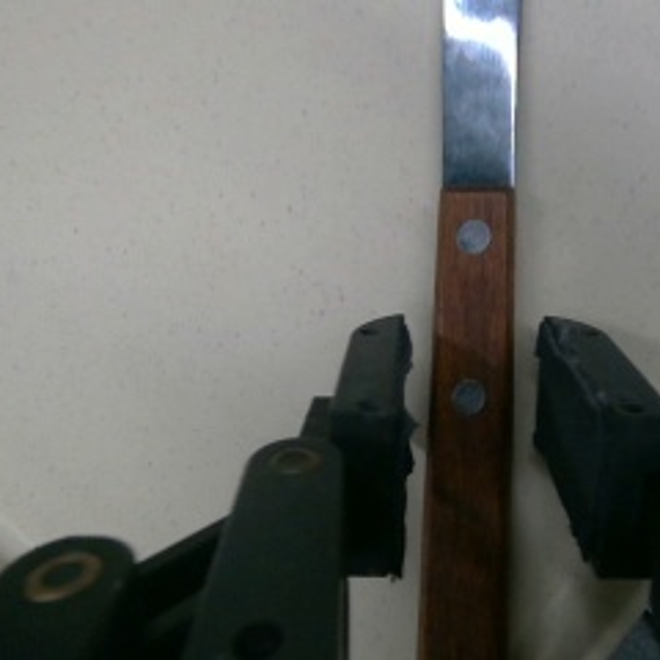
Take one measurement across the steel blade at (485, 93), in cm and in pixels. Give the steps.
True span ≈ 1.3 cm
Edges: (444, 93), (515, 93)
Apparent span = 515 - 444 = 71 px
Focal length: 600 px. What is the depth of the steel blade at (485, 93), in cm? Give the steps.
Distance from the camera = focal length * true span / apparent span = 600 * 1.3 / 71 = 11.0 cm
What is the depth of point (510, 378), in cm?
9.3
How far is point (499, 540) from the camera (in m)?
0.09
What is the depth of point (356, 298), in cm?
11.9
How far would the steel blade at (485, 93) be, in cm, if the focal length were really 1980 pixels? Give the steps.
Distance from the camera = focal length * true span / apparent span = 1980 * 1.3 / 71 = 36.3 cm
